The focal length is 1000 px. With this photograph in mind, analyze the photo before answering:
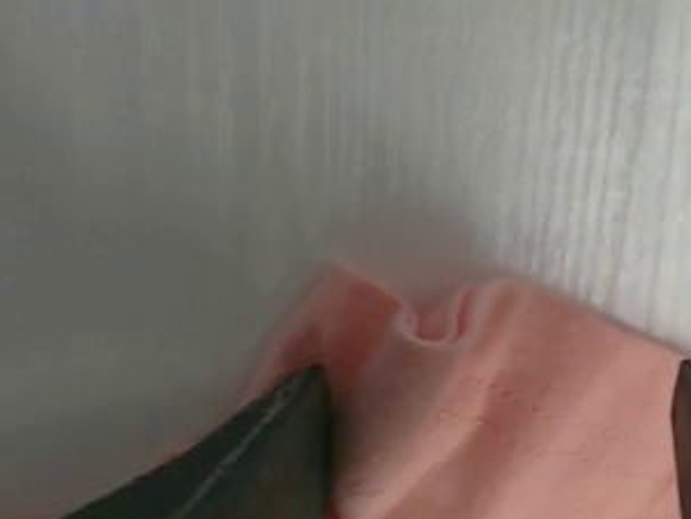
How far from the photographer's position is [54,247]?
13.1cm

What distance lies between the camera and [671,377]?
0.573 ft

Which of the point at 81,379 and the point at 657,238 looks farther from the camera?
the point at 657,238

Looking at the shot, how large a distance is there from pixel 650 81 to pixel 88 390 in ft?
0.31

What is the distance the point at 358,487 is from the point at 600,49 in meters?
0.08

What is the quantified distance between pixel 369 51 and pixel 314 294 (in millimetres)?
35

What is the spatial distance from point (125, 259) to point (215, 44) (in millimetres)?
30

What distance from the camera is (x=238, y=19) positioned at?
128 mm

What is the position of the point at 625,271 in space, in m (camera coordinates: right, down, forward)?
(0.047, 0.002, 0.163)

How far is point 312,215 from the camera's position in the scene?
0.14 metres

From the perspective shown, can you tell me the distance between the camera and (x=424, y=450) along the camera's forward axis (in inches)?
6.29

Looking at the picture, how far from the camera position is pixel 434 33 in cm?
13.7

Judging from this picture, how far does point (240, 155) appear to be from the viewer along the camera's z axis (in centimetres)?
13.4

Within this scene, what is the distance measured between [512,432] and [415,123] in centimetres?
5.8

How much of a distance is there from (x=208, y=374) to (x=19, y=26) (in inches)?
2.03

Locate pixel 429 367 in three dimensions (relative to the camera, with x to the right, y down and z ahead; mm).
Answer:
(13, 17, 154)

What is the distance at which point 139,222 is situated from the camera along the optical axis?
0.13m

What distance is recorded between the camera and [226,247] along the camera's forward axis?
138mm

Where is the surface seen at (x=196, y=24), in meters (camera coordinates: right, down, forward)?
(-0.017, -0.029, 0.127)

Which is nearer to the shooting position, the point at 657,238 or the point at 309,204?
the point at 309,204
